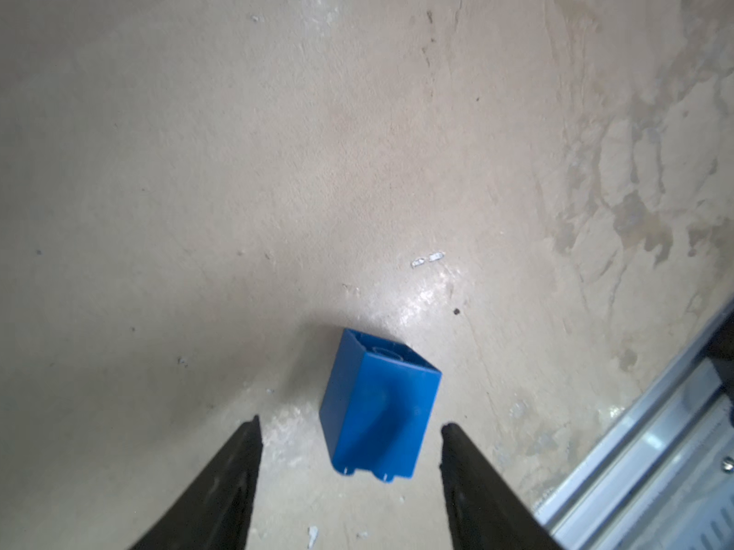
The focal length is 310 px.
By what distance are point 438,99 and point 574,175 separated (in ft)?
0.278

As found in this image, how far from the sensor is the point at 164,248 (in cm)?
11.6

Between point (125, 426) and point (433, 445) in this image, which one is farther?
point (433, 445)

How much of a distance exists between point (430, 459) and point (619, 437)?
12.1 cm

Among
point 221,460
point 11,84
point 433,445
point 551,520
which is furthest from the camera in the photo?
point 551,520

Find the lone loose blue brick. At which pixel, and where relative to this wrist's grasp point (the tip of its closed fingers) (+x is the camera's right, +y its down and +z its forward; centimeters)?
[380,404], offset (1.0, -0.5, 1.6)

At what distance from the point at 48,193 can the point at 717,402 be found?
36.6cm

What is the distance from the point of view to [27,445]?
0.354ft

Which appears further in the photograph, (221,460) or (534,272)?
(534,272)

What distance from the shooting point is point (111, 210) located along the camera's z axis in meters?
0.110

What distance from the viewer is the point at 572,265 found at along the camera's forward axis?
0.171 m

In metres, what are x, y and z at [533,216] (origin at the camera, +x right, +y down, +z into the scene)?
(0.085, -0.029, 0.162)

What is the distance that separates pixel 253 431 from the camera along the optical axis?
0.292 ft

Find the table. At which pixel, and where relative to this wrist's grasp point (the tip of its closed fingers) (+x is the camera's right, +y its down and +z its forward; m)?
(166, 190), offset (-0.072, -0.079, 0.019)

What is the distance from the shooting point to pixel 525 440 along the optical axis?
0.171 metres

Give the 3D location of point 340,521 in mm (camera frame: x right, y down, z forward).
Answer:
(-13, 106, 145)

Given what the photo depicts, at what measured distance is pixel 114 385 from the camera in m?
0.114

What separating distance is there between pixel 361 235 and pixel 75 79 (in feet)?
0.384

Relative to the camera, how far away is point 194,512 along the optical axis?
6.1cm
